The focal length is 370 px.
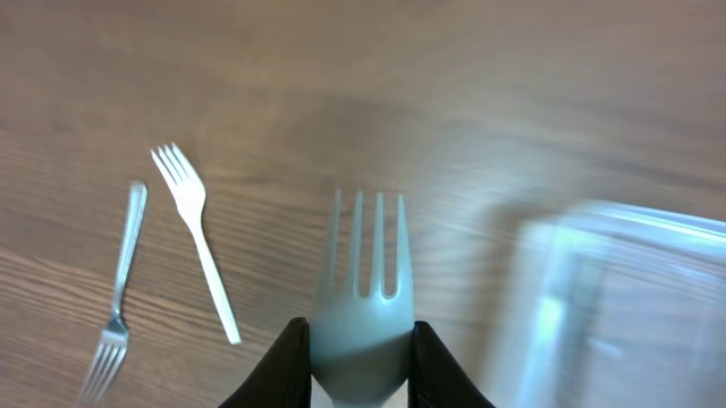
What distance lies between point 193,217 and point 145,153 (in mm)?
69

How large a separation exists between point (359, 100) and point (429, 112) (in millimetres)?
57

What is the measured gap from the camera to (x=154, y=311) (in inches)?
12.27

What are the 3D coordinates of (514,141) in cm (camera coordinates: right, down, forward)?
(11.9, -5.1, 29.0)

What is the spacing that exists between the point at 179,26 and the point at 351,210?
8.36 inches

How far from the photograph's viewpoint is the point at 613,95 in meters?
0.284

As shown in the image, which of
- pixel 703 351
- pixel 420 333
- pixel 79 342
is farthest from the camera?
pixel 79 342

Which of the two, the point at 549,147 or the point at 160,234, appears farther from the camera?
the point at 160,234

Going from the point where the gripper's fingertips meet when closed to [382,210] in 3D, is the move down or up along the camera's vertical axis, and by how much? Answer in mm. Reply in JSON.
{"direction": "up", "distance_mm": 30}

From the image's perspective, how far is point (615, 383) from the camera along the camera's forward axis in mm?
285

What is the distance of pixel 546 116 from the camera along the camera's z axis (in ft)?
0.945

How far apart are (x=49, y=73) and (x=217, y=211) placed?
0.193m

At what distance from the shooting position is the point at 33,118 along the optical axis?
317 millimetres

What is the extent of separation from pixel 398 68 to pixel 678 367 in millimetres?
320

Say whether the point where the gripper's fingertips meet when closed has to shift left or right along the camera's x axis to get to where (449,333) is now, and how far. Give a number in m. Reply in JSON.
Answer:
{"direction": "right", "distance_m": 0.069}

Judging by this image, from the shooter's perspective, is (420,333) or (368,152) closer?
(420,333)

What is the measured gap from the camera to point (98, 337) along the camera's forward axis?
31.4 cm

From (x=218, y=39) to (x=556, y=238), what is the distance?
31.9cm

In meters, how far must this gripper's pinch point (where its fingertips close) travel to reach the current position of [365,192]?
0.208

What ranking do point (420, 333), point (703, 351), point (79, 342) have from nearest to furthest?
point (420, 333)
point (703, 351)
point (79, 342)

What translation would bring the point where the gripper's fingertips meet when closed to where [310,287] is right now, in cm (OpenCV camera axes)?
(-4.3, 3.3, 20.6)

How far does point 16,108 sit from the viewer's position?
0.318 metres

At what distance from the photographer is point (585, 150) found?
0.939ft

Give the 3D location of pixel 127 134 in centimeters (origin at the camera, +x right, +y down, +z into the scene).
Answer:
(-20.2, -6.1, 31.1)

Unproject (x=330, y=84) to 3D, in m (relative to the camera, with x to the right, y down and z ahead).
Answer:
(-0.027, -0.098, 0.300)

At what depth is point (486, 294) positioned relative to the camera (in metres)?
0.292
